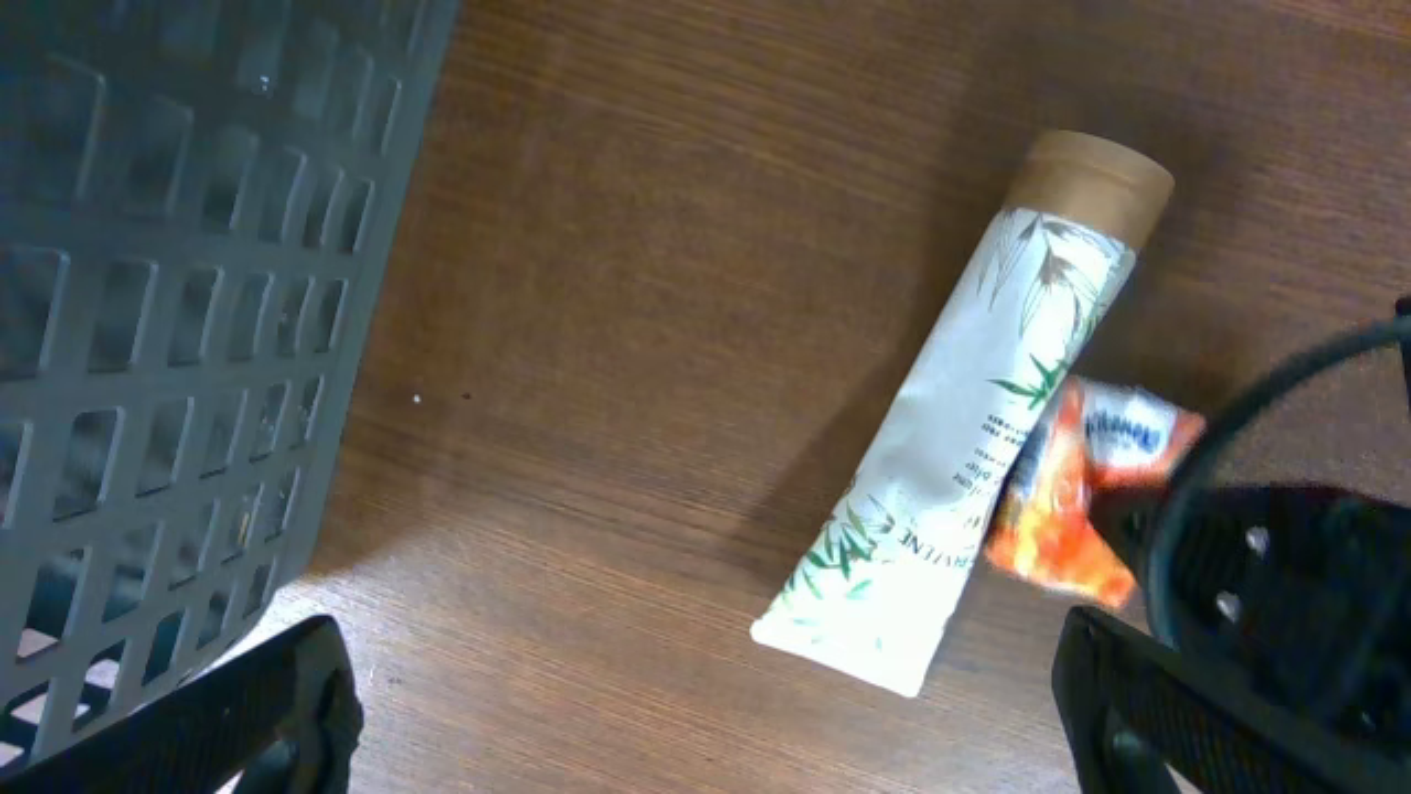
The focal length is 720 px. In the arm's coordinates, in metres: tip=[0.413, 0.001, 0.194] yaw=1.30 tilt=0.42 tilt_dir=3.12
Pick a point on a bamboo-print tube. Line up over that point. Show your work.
Bamboo-print tube: pixel (865, 605)
Where the gripper would land: (757, 456)
Offset right in the image ≈ 0.041 m
Offset up in the image ≈ -0.051 m
Image right, in the arm's axes = (cos(yaw), sin(yaw)) = (cos(1.30), sin(1.30)) = (0.267, 0.964)
Image up, in the arm's axes = (-sin(yaw), cos(yaw)) = (-0.964, 0.267)
Move = offset right × image right + offset up × image up = 0.041 × (0.267, 0.964) + (-0.051) × (-0.964, 0.267) = (0.060, 0.026) m
Goal = tip + move = (0.413, 0.001) + (0.060, 0.026) = (0.473, 0.027) m
Distance to move = √(0.060² + 0.026²) = 0.065 m
Lined up before the move (within 0.02 m)? 0.065 ≥ 0.02, so no
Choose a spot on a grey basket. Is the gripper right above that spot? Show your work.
Grey basket: pixel (212, 120)
Where the gripper would land: (757, 456)
Offset right in the image ≈ -0.130 m
Offset up in the image ≈ 0.096 m
Image right, in the arm's axes = (cos(yaw), sin(yaw)) = (cos(1.30), sin(1.30)) = (0.267, 0.964)
Image up, in the arm's axes = (-sin(yaw), cos(yaw)) = (-0.964, 0.267)
Move = offset right × image right + offset up × image up = -0.130 × (0.267, 0.964) + 0.096 × (-0.964, 0.267) = (-0.127, -0.100) m
Goal = tip + move = (0.413, 0.001) + (-0.127, -0.100) = (0.286, -0.099) m
Distance to move = √((-0.127)² + (-0.100)²) = 0.162 m
Lined up (within 0.02 m)? 0.162 ≥ 0.02, so no
